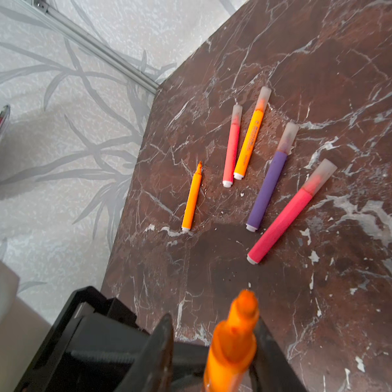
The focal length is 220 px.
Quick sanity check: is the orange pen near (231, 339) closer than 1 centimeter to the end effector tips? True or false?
False.
